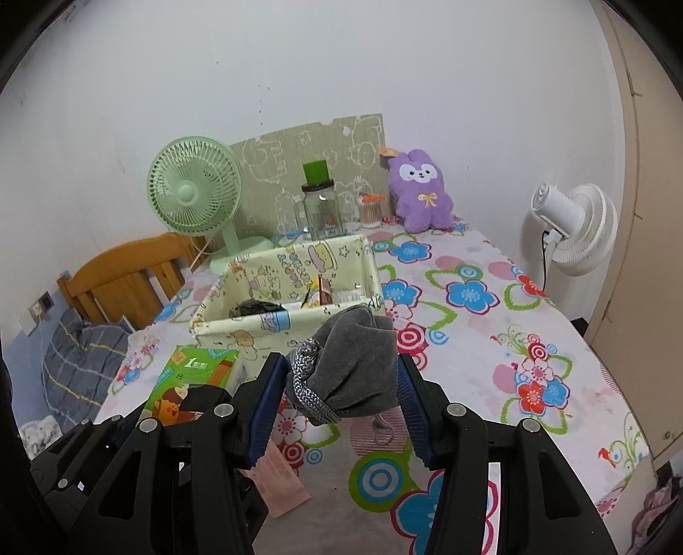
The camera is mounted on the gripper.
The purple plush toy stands 153 millimeters high.
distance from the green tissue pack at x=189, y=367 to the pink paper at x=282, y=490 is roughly 134 millimeters
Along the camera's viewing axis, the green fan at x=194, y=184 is 414 millimeters out.
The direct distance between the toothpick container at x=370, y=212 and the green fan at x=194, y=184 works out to 400 millimeters.
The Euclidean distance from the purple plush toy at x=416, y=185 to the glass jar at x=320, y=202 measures 220 millimeters.
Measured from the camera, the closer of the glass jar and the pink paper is the pink paper.
